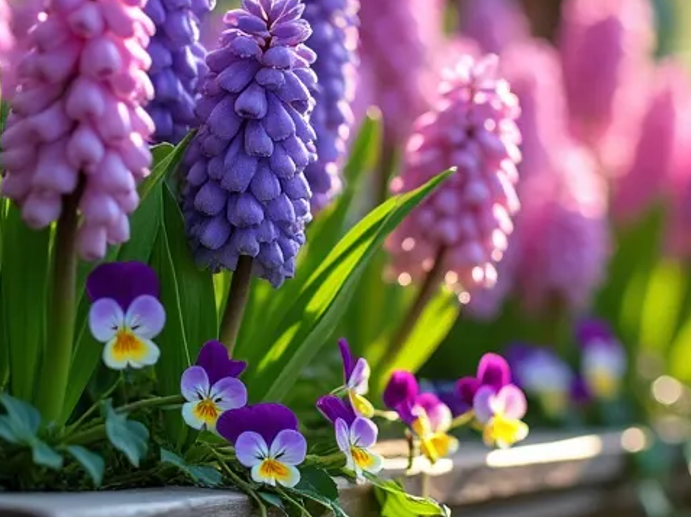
Query: Tell me the width of the pansy @ 126,313 in the real world. Tell me briefly.
Result: To fit around the pansy @ 126,313, the fingers should spread 33 mm.
Query: What distance is there between the pansy @ 126,313 and the purple hyacinth @ 252,141? Tell me briefly.
Result: The distance separating the pansy @ 126,313 and the purple hyacinth @ 252,141 is roughly 94 mm.
Query: How far back from the lens is the pansy @ 126,313? Tell me briefly.
Result: The estimated depth of the pansy @ 126,313 from the camera is 1069 mm.
